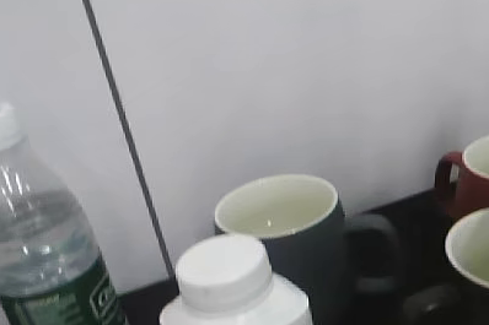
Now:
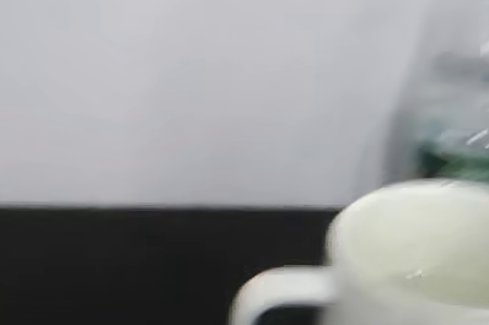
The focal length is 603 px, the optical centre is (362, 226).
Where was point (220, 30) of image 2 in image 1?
out of view
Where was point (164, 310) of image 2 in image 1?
out of view
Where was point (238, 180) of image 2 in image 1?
out of view
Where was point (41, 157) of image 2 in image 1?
out of view
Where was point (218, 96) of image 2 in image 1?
out of view
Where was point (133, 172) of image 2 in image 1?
out of view
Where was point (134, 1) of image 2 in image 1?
out of view
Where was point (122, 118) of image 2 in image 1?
out of view
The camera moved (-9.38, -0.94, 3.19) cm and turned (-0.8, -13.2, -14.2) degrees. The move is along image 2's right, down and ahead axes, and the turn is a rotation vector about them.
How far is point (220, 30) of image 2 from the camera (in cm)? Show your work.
Match in image 1: out of view, so can't triangulate
Depth by eye ≈ 39.6 cm
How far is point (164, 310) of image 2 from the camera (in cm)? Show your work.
Match in image 1: out of view, so can't triangulate
Depth by eye ≈ 38.2 cm
